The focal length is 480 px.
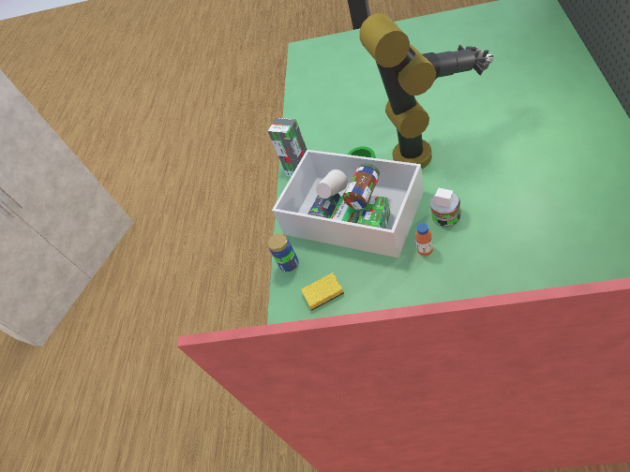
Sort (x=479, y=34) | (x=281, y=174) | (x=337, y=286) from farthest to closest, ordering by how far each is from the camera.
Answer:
(x=479, y=34) → (x=281, y=174) → (x=337, y=286)

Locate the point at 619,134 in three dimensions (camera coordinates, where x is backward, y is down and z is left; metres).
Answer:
(-1.441, -0.318, -0.947)

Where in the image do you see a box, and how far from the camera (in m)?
(288, 143), 1.553 m

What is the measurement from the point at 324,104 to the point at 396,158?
473 mm

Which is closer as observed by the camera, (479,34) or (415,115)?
(415,115)

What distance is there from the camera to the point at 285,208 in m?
1.500

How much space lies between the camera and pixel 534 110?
1.594 m

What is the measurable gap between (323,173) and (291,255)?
362 mm

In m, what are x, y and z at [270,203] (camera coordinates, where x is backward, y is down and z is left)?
(-2.937, -0.195, 0.263)

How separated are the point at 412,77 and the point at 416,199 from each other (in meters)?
0.355

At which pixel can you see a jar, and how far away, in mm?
[283,252], 1368 mm

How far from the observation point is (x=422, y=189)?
148.0cm

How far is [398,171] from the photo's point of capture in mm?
1464

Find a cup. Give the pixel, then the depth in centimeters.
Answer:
(332, 184), 140.2 centimeters

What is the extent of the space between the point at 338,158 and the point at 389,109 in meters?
0.218

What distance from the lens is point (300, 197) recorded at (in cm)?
157.3

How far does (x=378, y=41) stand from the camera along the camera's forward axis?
3.925 ft

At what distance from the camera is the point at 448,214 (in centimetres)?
135.1

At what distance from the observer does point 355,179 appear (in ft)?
4.587
